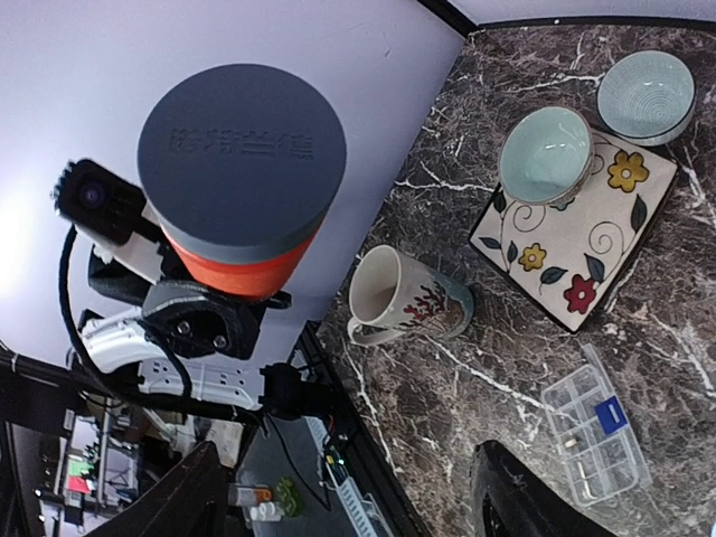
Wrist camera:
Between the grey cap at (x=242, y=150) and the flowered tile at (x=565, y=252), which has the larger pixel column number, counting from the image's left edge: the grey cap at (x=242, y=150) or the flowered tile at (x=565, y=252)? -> The flowered tile
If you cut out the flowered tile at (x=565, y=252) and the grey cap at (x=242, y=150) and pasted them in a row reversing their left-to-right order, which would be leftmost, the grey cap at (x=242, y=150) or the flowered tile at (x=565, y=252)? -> The flowered tile
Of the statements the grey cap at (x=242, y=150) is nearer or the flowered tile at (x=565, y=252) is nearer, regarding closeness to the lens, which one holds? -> The grey cap is nearer
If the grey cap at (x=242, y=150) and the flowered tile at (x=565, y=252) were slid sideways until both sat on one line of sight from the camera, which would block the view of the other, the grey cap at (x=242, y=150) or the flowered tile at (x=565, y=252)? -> The grey cap
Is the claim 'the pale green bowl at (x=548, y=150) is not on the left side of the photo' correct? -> Yes
